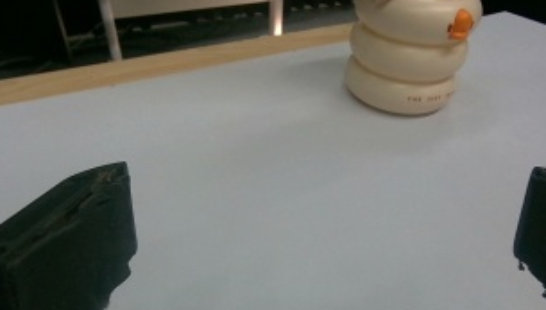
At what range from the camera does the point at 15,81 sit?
407 millimetres

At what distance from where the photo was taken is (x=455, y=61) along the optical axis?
31.6 centimetres

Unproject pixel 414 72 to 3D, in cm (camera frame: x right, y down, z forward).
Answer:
(11.5, -6.7, 31.3)

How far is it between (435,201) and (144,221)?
0.624 feet

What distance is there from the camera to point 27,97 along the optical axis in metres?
0.381

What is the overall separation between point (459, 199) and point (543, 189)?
197 millimetres

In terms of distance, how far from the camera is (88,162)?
0.281 m

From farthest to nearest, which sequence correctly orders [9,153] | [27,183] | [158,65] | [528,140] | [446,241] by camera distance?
[158,65]
[528,140]
[9,153]
[27,183]
[446,241]

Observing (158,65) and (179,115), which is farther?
(158,65)

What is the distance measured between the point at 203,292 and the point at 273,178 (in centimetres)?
9.8

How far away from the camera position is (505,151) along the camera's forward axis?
12.15 inches

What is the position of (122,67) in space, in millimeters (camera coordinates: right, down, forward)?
(-168, -98, 445)

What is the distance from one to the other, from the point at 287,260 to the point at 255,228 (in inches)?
1.19

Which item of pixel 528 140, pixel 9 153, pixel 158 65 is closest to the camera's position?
pixel 9 153

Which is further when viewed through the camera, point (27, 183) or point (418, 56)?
point (418, 56)

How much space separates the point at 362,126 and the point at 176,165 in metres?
0.157

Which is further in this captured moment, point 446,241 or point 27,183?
point 27,183

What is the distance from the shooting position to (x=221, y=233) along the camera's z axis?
0.232 m

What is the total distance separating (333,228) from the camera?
23.7 centimetres

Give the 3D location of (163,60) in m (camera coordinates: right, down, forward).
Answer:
(-0.128, -0.112, 0.466)

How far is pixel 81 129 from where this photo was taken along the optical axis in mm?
312

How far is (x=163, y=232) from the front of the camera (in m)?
0.231
